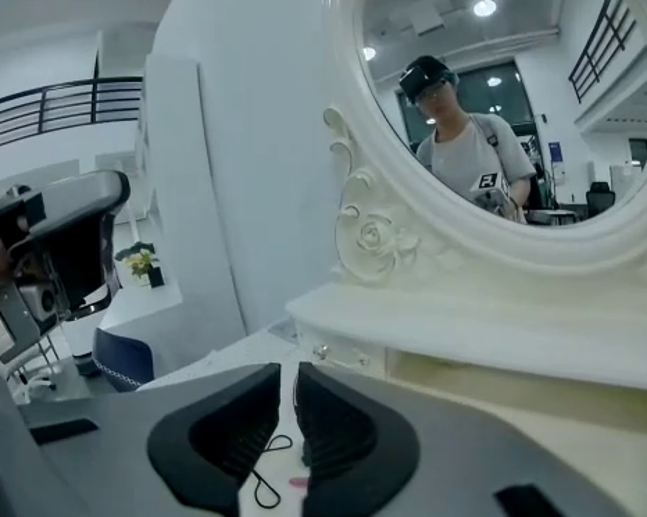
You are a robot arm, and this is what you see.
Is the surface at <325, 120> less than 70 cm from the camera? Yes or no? Yes
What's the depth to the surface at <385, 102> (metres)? ~0.298 m
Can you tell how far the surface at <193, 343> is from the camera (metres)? ~0.753 m
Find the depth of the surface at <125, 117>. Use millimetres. ~1765 mm
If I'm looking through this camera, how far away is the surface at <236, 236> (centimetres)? ~77.3 cm
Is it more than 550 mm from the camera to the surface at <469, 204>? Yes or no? No
